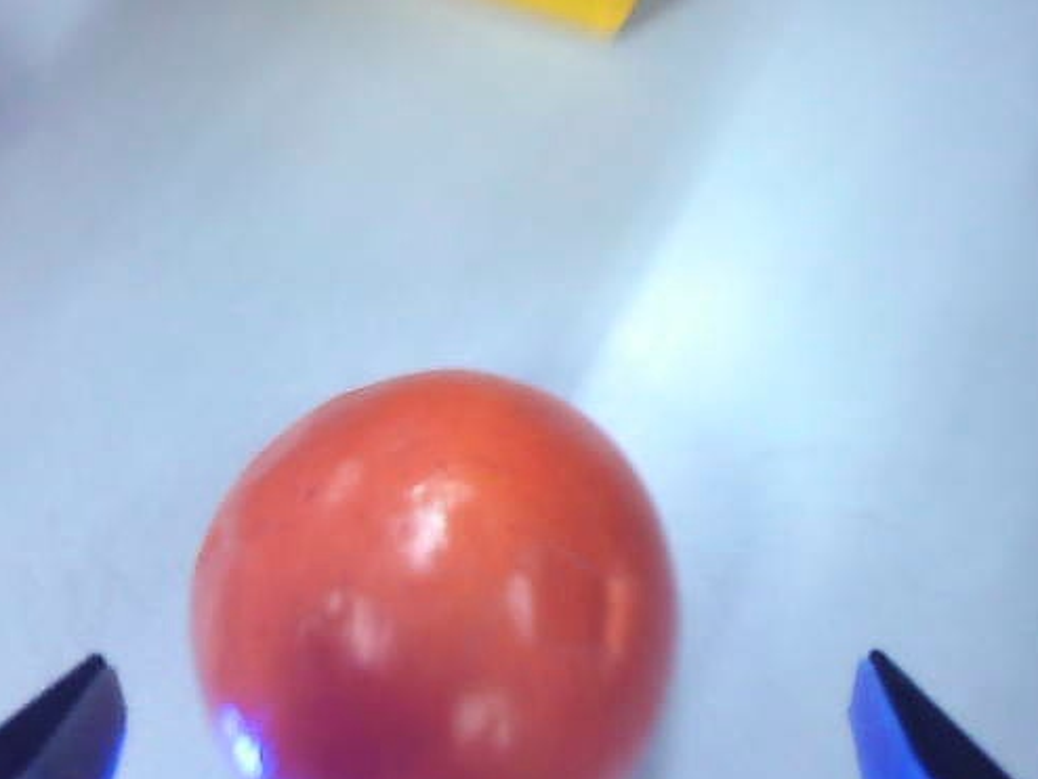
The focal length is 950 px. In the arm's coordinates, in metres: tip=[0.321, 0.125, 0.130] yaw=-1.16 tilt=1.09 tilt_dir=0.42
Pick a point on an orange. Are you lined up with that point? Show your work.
Orange: pixel (436, 595)
Where the gripper would land, going straight down: (521, 727)
Error right in the image: about -0.013 m
Error up in the image: about 0.016 m
Image right, in the arm's axes = (cos(yaw), sin(yaw)) = (cos(-1.16), sin(-1.16)) = (0.399, -0.917)
Image up, in the arm's axes = (-sin(yaw), cos(yaw)) = (0.917, 0.399)
Move = error right * image right + error up * image up = -0.013 * (0.399, -0.917) + 0.016 * (0.917, 0.399) = (0.009, 0.018) m
Target = tip + move = (0.321, 0.125) + (0.009, 0.018) = (0.330, 0.143) m
Length of the move = sqrt(0.009^2 + 0.018^2) = 0.02012 m
Lined up (within 0.02 m)? 0.02012 >= 0.02, so no
